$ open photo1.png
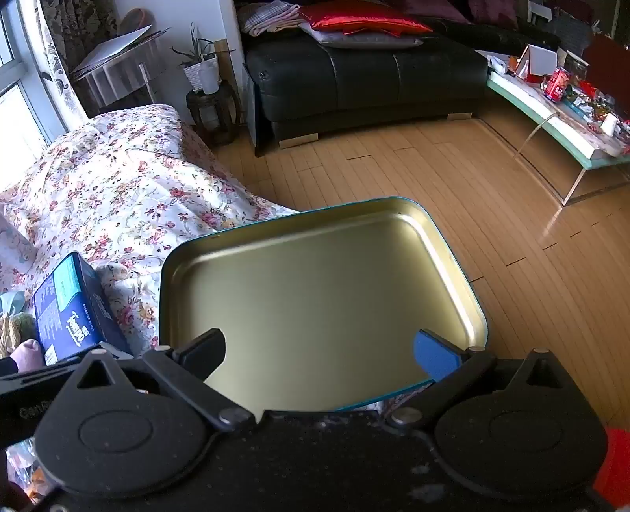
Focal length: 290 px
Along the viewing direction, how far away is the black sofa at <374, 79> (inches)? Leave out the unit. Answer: 33.7
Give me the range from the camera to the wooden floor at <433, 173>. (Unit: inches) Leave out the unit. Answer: 35.9
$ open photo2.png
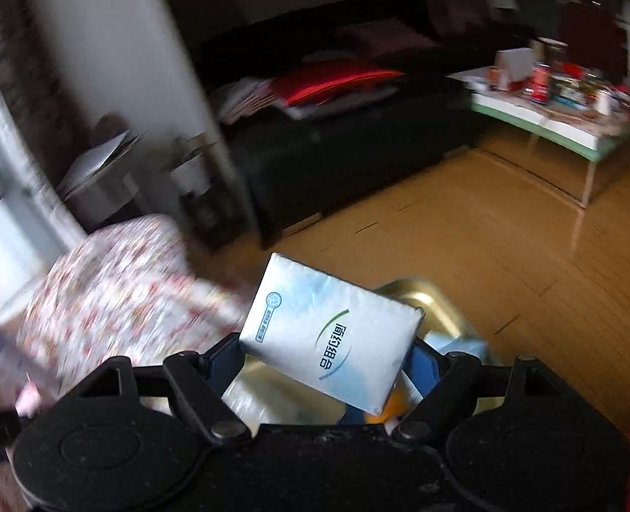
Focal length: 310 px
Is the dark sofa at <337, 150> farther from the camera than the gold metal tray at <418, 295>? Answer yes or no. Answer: Yes.
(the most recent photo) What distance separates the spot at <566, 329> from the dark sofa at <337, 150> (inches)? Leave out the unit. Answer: 33.8
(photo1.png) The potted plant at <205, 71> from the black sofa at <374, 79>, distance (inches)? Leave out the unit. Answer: 23.5
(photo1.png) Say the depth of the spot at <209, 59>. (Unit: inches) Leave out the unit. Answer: 33.5
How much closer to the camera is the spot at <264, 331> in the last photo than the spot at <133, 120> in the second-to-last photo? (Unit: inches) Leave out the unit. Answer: 16.9
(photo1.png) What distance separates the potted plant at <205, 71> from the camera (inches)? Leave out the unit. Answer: 32.7
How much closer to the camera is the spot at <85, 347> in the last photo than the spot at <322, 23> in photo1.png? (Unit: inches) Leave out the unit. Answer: 9.3
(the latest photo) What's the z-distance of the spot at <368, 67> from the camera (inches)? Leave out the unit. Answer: 36.7
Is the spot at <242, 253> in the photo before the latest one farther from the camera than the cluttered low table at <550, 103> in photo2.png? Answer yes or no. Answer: No.
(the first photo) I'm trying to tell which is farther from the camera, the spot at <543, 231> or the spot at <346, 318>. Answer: spot at <543, 231>
